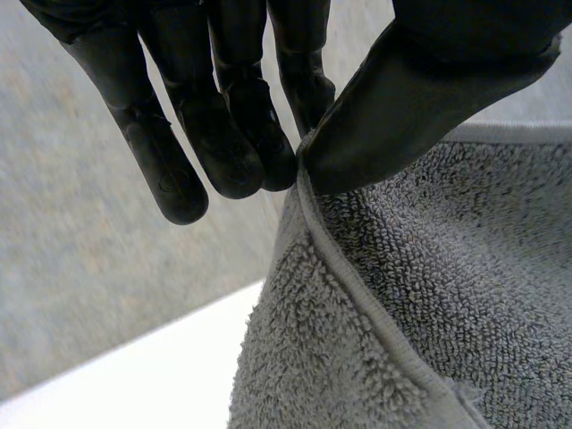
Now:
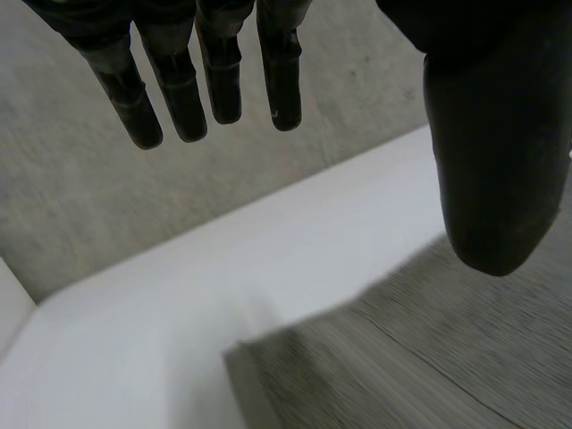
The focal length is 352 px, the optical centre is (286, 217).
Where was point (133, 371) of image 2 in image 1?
out of view
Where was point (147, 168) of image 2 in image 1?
[96, 275]
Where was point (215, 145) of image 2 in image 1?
[169, 249]
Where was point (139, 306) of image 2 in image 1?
out of view
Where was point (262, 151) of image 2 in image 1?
[218, 254]
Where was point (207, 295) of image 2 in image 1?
out of view
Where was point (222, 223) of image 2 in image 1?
[172, 332]
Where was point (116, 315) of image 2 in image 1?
out of view
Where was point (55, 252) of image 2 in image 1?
out of view
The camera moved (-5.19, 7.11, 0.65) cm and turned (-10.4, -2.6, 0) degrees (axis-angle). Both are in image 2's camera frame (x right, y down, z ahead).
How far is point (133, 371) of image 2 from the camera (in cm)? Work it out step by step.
In image 1: out of view, so can't triangulate
Depth by eye: about 31.1 cm
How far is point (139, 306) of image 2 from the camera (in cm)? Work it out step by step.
In image 1: out of view, so can't triangulate
Depth by eye: about 42.7 cm
